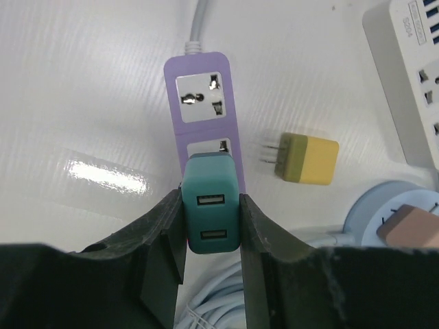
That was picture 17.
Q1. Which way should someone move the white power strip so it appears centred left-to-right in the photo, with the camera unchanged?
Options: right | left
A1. left

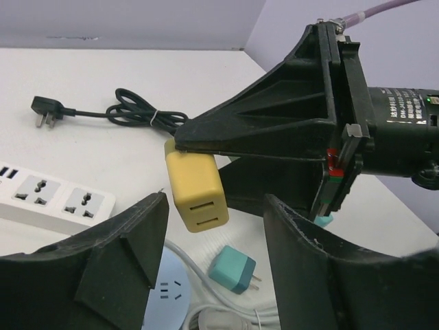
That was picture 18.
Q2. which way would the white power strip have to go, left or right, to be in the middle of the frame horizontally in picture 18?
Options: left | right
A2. right

